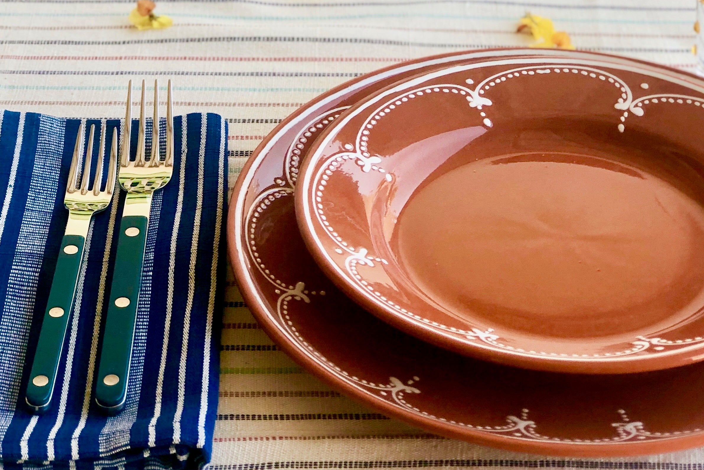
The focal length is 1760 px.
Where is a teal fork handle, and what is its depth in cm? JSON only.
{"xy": [121, 314], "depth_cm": 77.4}
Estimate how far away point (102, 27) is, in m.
0.966
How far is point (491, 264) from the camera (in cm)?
79.7
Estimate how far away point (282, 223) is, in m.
0.806
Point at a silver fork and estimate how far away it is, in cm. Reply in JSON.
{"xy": [130, 249], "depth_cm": 80.2}
